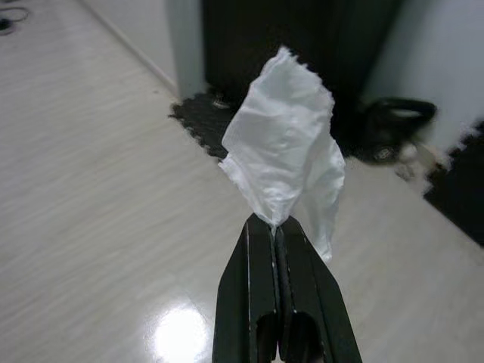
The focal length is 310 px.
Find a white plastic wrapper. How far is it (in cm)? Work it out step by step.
Location: (284, 162)
Edges: (262, 219), (333, 100)
Apparent size = √((333 - 262)² + (219 - 100)²) = 139 px
Actual size ≈ 4.8 cm
Depth = focal length × actual size / apparent size = 310 × 4.8 / 139 = 10.7 cm
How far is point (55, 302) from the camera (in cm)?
79.8
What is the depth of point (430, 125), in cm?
93.7
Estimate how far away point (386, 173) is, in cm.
102.0
